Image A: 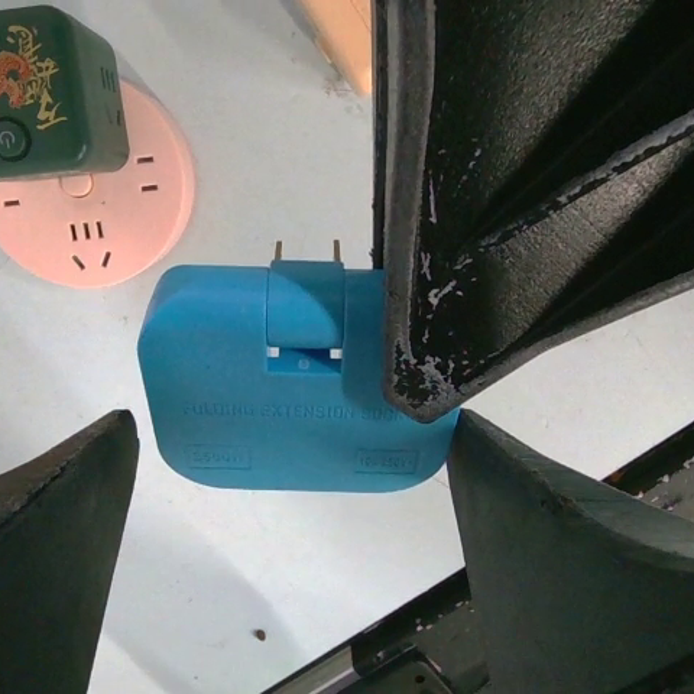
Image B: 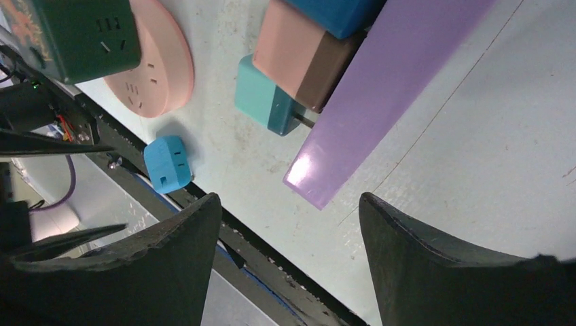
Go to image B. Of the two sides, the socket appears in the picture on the left.
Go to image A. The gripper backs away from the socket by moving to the right.
